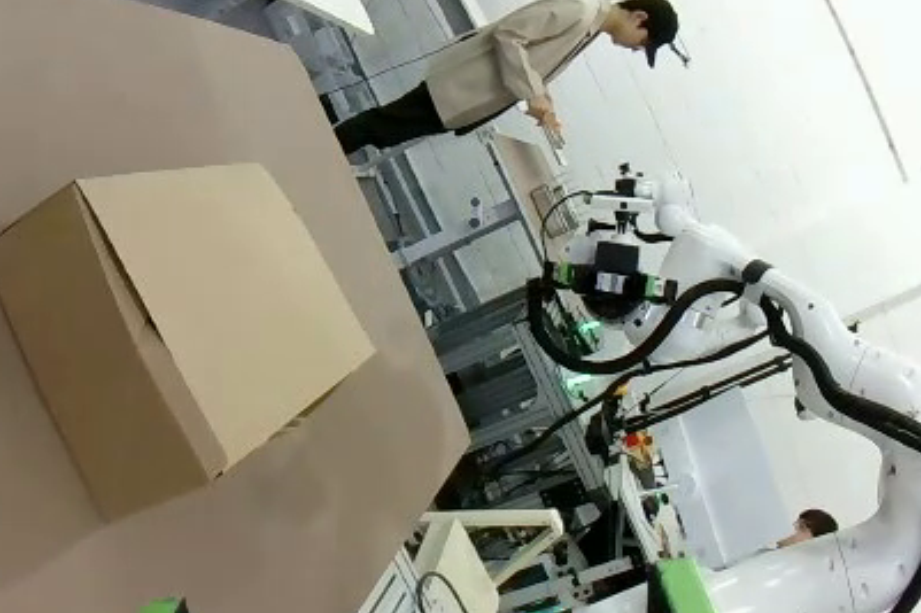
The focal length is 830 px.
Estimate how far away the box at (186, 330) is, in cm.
47.4
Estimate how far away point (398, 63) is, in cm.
407.6
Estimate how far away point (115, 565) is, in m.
0.461
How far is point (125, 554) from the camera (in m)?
0.472
